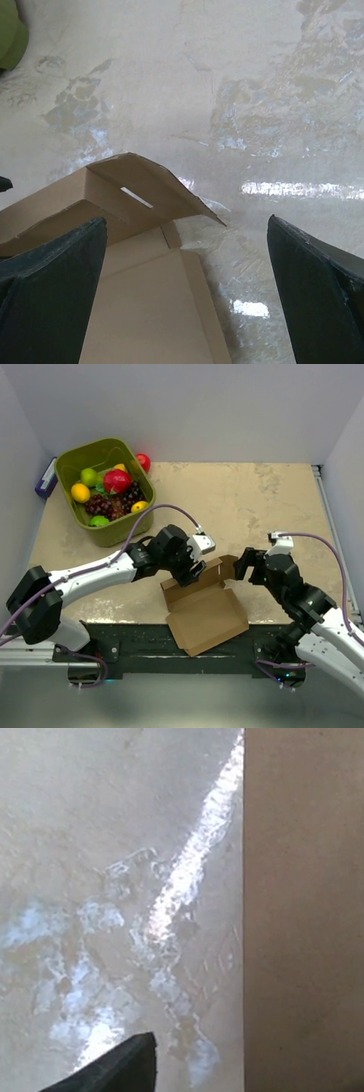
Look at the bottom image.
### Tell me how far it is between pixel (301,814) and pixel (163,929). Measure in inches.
6 in.

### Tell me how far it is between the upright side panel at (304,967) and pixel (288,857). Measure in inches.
1 in.

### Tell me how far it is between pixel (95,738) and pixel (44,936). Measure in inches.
4 in.

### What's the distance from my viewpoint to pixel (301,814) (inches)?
5 in.

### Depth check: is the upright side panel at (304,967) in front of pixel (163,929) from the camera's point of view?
Yes.

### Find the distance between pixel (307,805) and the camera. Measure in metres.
0.12 m.

